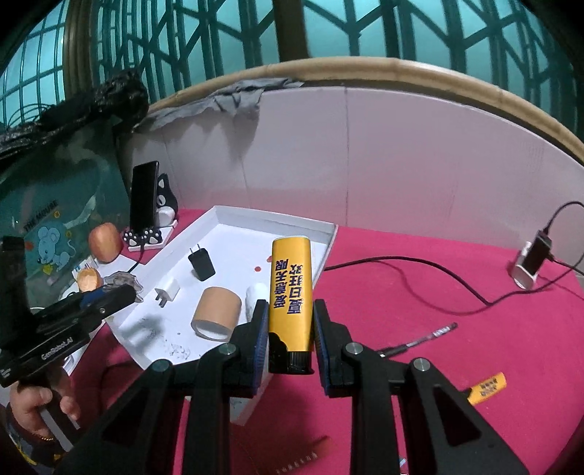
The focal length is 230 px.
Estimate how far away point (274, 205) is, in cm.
43.8
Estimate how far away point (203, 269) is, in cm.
31.9
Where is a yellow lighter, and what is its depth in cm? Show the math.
Position in the image: (291, 287)
Opposite edges: (269, 305), (312, 305)
Size in the image = 312 - 269 = 43 px
Actual size ≈ 2.2 cm
Distance = focal length × actual size / size in the image = 230 × 2.2 / 43 = 11.8 cm
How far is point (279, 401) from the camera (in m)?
0.193
